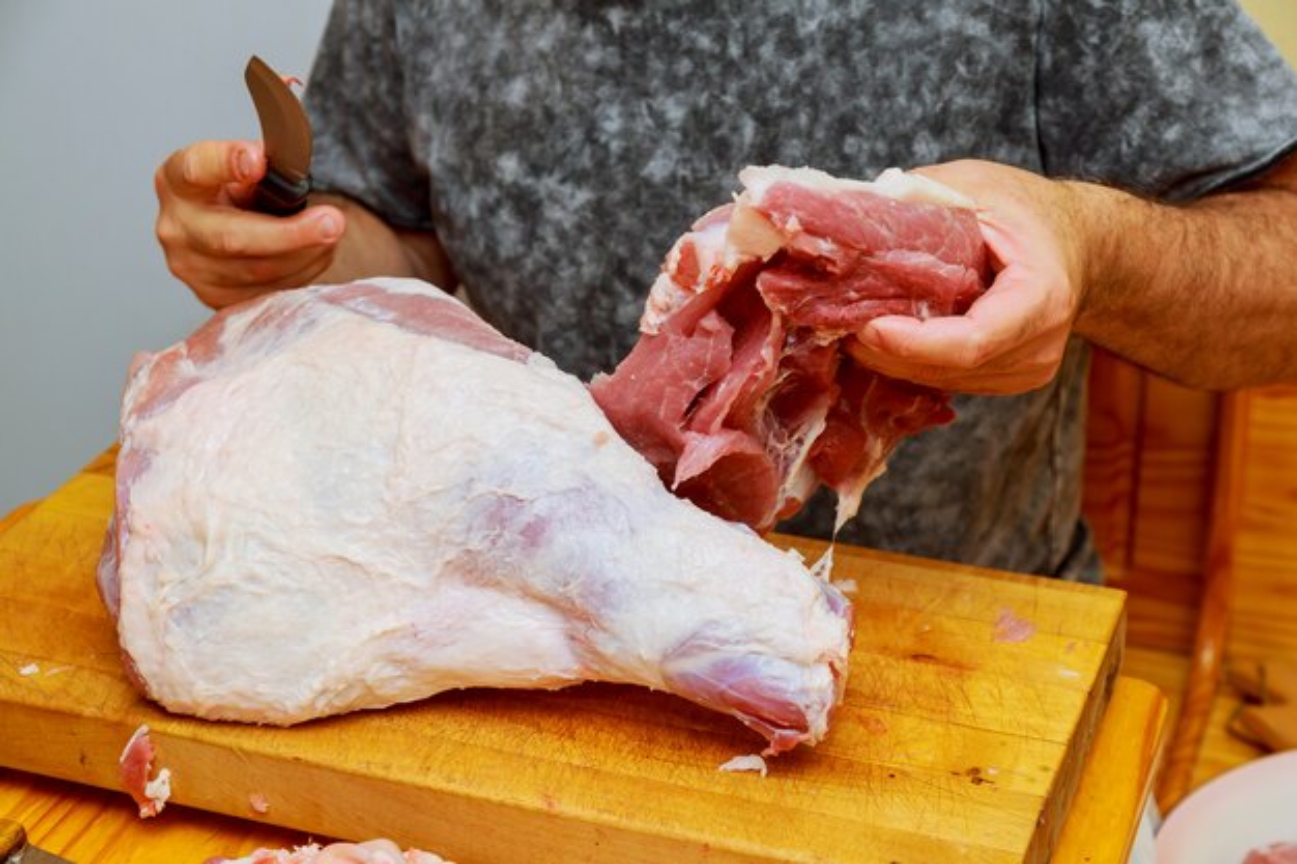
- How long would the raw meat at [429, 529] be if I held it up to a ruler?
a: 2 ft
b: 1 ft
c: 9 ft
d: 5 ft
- b
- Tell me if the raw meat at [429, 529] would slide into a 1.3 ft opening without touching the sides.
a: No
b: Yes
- b
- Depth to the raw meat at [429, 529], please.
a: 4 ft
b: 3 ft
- a
